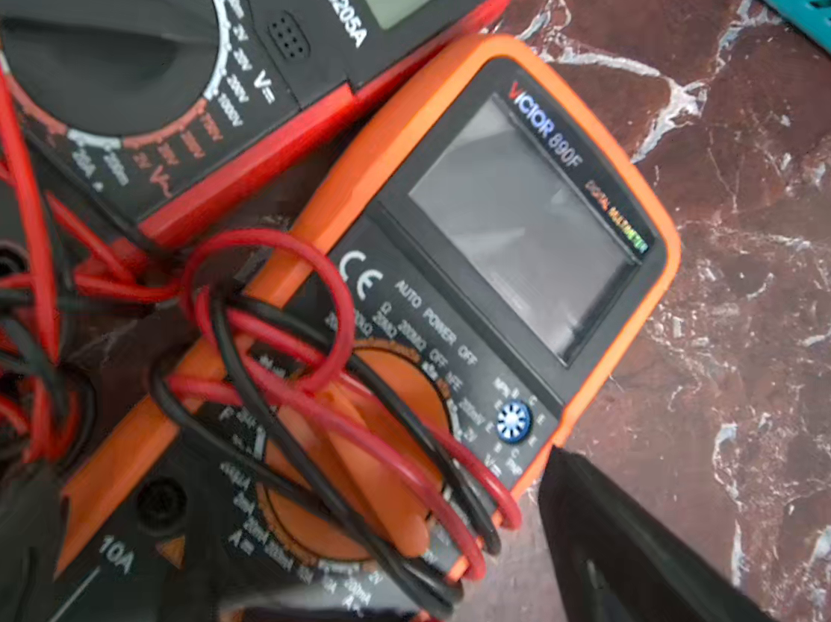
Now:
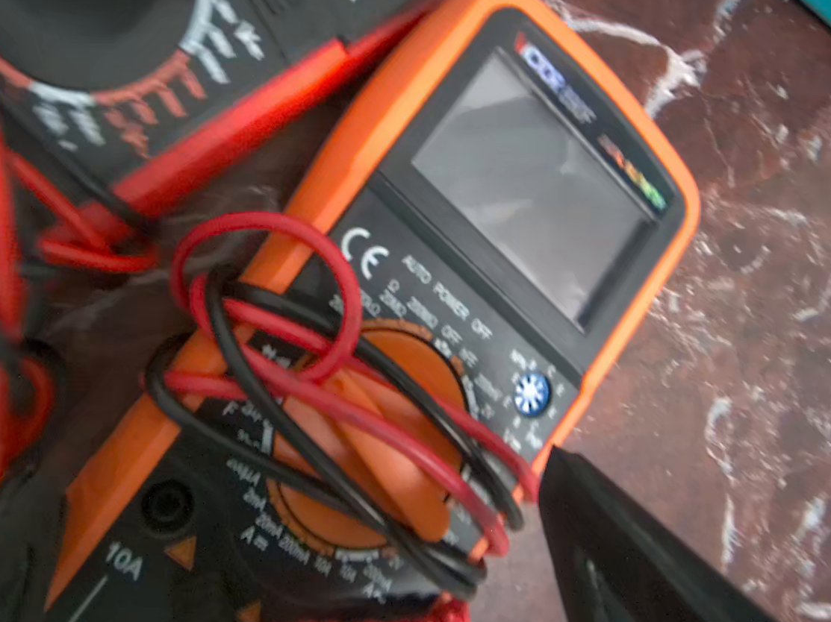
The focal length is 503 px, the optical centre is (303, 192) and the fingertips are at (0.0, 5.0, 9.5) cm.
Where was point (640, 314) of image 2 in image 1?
[625, 347]
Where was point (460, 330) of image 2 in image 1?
[447, 354]
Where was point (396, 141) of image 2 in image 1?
[395, 172]
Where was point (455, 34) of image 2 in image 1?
[452, 80]
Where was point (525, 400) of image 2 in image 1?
[507, 427]
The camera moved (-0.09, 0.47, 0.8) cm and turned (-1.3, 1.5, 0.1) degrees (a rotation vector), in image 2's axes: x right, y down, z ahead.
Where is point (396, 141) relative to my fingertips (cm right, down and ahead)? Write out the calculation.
Match in image 1: (395, 172)
Lens distortion: small, but non-square pixels can throw off triangulation
Depth: about 10.4 cm
Right of the camera = (x - centre x) * depth / focal length = (396 - 303) * 10.4 / 503 = 1.9 cm
Down from the camera = (y - centre y) * depth / focal length = (141 - 192) * 10.4 / 503 = -1.1 cm
Offset = (right, down, depth) - fingertips = (1.9, -1.1, 10.4) - (0.0, 5.0, 9.5) = (1.9, -6.1, 0.9) cm
Between the fingers? no
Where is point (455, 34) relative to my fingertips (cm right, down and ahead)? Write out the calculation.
Match in image 1: (452, 80)
Lens distortion: small, but non-square pixels can throw off triangulation
Depth: about 10.8 cm
Right of the camera: about 3.3 cm
Down from the camera: about -3.2 cm
Offset = (right, down, depth) - fingertips = (3.3, -3.2, 10.8) - (0.0, 5.0, 9.5) = (3.3, -8.2, 1.3) cm
Between the fingers? no
